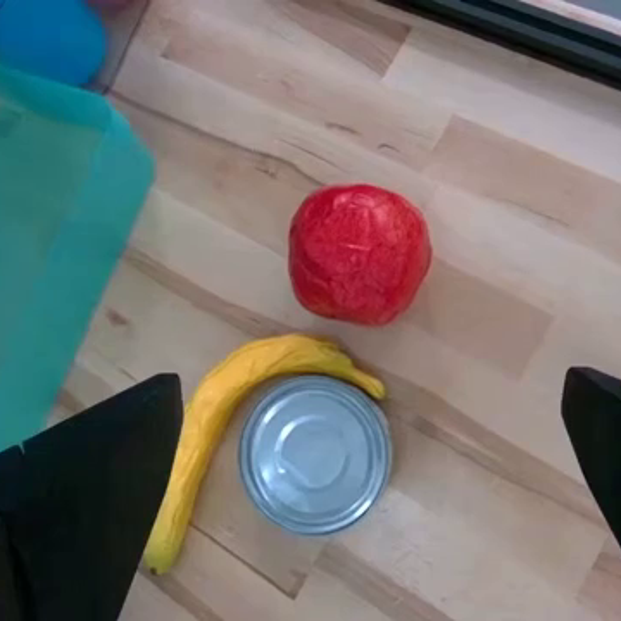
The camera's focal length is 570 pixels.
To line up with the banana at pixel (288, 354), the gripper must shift left.
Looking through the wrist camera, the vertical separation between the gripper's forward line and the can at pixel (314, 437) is 4.7 in down.
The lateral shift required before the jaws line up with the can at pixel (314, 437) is 0.8 in to the left.
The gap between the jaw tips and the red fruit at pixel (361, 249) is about 6.9 in.
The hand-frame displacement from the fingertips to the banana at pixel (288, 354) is 1.4 in to the left, 3.2 in down and 7.8 in forward.
